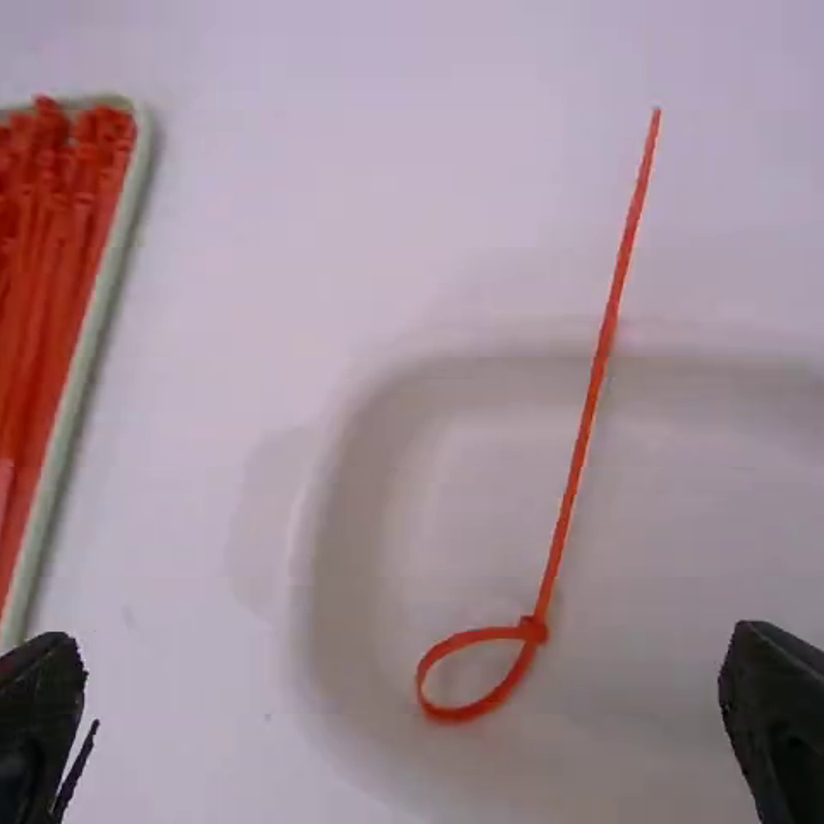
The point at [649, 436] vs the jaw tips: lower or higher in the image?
higher

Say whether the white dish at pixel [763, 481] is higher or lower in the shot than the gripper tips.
higher

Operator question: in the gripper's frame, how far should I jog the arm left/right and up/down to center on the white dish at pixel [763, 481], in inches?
4.4 in to the right; 1.4 in down

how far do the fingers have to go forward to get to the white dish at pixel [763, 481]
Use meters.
0.111 m

